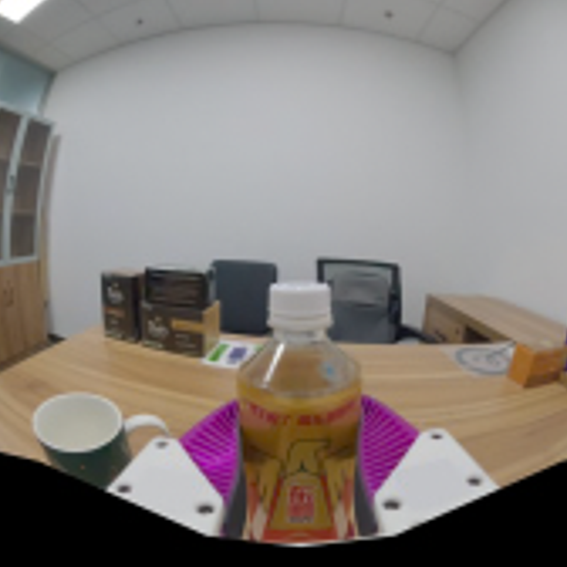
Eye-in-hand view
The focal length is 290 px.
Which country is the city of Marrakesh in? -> Morocco
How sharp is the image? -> Rather blurry and low resolution
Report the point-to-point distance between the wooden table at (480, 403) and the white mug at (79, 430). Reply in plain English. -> My estimate is 55.7 cm.
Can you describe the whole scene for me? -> A gripper with purple ribbed fingers is at a plastic bottle with a white cap, above a light wooden table in an office. A mug and some dark boxes are also on the table. Behind it are two dark chairs, a wooden cabinet and plain white walls.
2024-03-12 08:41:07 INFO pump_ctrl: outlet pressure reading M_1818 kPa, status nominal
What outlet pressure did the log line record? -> The log recorded an outlet pressure of M_1818 kPa.
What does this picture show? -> It shows a wide-angle view of an office table with a drink bottle up close between the purple fingers of a gripper.
